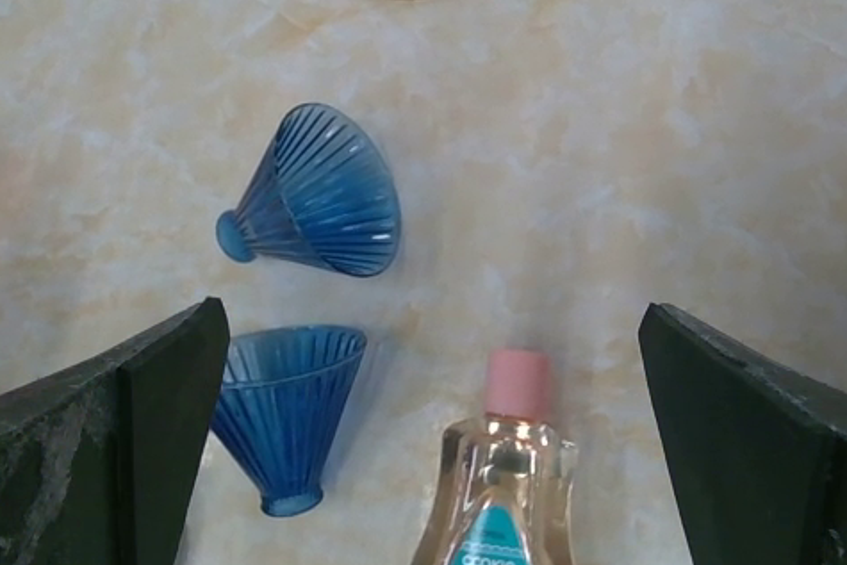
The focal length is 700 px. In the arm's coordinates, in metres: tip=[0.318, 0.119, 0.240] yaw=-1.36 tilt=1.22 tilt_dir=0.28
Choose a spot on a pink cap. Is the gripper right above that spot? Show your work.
Pink cap: at (516, 373)
Going straight down, the gripper lands at: (511, 399)
Offset right in the picture ≈ 0.003 m
Offset up in the picture ≈ 0.013 m
Picture right, in the arm's axes = (cos(yaw), sin(yaw)) = (cos(-1.36), sin(-1.36)) = (0.209, -0.978)
Picture up, in the arm's axes = (-sin(yaw), cos(yaw)) = (0.978, 0.209)
Move = offset right * picture right + offset up * picture up = 0.003 * (0.209, -0.978) + 0.013 * (0.978, 0.209) = (0.013, 0.000) m
Goal = tip + move = (0.318, 0.119) + (0.013, 0.000) = (0.331, 0.119) m
Length of the move = sqrt(0.013^2 + 0.000^2) = 0.013 m
Lined up (within 0.02 m)? 0.013 < 0.02, so yes
